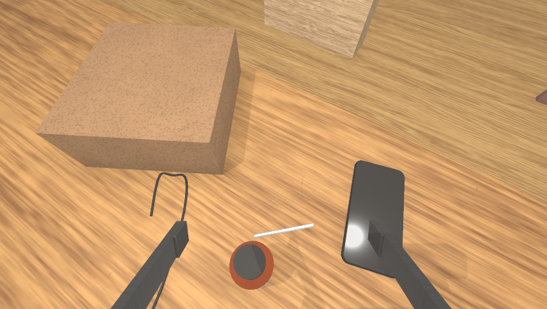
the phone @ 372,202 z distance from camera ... 35 cm.
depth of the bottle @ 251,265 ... 22 cm.
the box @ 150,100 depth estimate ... 32 cm.
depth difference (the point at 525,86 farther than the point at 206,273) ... 143 cm.
